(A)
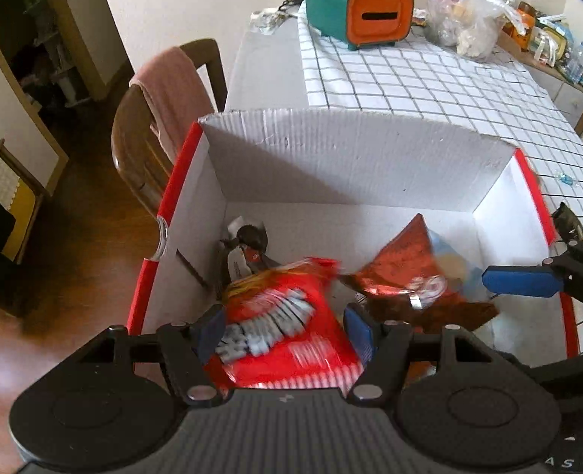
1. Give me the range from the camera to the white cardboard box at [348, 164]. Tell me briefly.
9.2 in or so.
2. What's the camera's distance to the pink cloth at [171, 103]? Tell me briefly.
The pink cloth at [171, 103] sits about 18.4 in away.
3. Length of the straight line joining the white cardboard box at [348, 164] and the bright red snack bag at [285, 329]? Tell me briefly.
That's roughly 6.1 in.
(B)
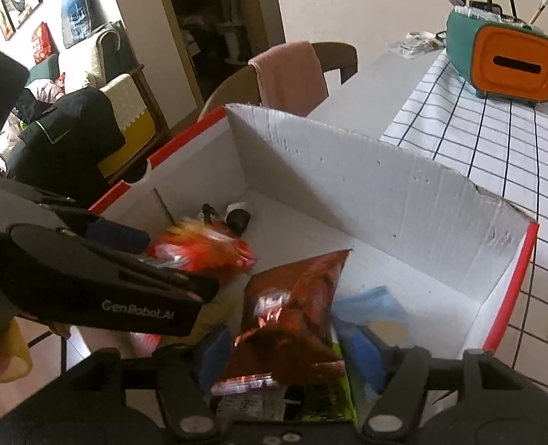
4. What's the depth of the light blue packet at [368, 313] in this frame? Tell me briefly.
Roughly 9.2 in from the viewpoint.
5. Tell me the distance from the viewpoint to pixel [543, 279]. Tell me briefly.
8.5 in, roughly.
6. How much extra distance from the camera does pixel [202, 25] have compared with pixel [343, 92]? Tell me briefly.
Around 87.4 in deeper.
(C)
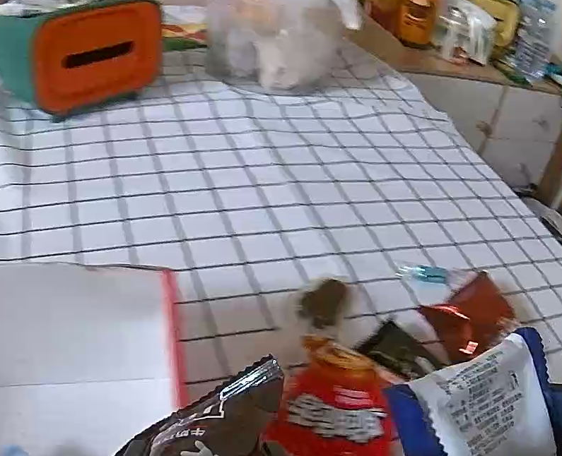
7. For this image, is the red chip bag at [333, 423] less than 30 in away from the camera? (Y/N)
Y
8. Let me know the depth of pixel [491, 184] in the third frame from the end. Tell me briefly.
Roughly 8.8 in from the viewpoint.
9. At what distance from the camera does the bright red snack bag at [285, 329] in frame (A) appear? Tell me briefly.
About 5.4 in.
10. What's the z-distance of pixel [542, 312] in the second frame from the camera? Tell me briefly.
I'd estimate 7.8 in.
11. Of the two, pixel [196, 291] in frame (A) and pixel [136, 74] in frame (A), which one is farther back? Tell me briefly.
The more distant is pixel [136, 74] in frame (A).
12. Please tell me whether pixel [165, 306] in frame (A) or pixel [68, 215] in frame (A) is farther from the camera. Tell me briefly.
It would be pixel [68, 215] in frame (A).
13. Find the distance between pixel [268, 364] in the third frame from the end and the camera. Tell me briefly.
Depth: 5.2 in.
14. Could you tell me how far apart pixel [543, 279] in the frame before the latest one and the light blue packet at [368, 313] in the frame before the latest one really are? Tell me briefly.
7.1 in or so.
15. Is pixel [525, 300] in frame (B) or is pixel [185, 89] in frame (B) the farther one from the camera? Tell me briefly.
It would be pixel [185, 89] in frame (B).
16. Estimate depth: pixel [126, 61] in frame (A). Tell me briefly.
Its depth is about 80.1 in.
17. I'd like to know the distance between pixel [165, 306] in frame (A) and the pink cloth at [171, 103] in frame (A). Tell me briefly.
Just about 18.2 in.
